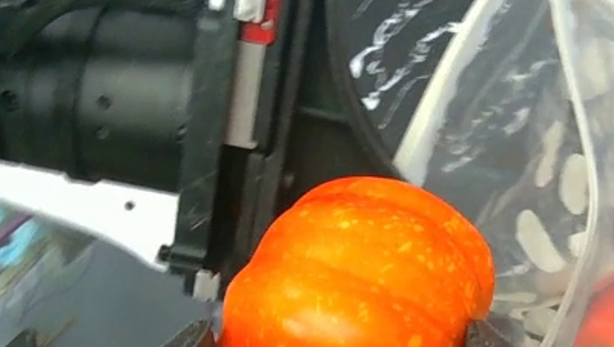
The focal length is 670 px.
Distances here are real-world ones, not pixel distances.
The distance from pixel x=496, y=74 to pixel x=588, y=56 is three centimetres.
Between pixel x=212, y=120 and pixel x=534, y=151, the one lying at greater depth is pixel x=534, y=151.
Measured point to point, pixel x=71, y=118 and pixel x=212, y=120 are four centimetres apart.
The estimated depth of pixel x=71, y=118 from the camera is nineteen centimetres.
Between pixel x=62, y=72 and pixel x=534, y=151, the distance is fifteen centimetres.
